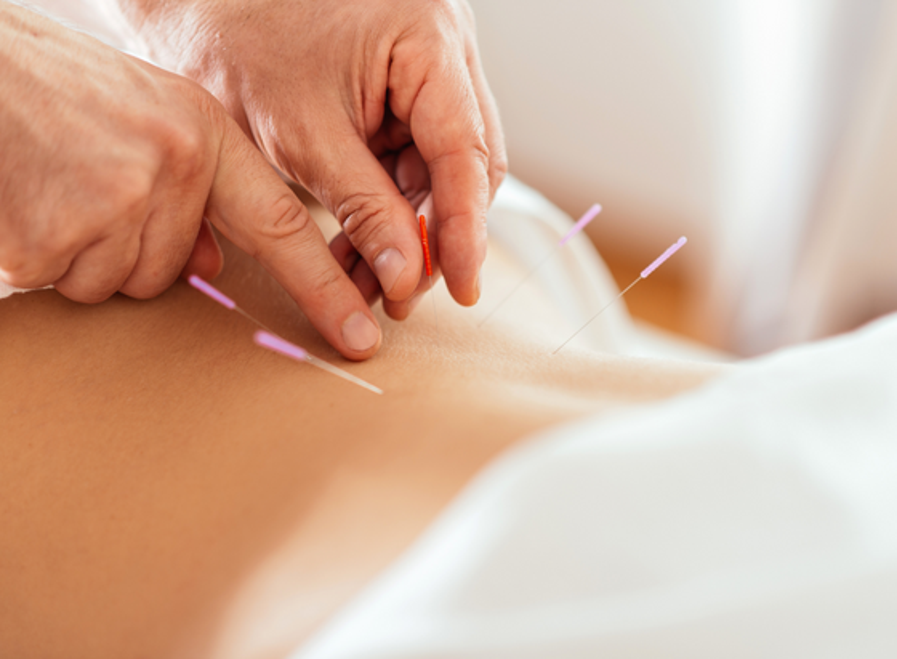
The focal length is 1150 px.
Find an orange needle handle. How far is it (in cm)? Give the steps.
Pixel: (425, 247)
Endpoints: (422, 215), (430, 276)
Size in pixels = √((430 - 422)² + (276 - 215)²) = 62 px
True size ≈ 1.9 cm
Depth = focal length × true size / size in pixels = 1150 × 1.9 / 62 = 35.2 cm
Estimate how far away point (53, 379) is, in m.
0.329
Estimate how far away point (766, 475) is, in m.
0.249
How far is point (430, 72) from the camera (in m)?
0.375
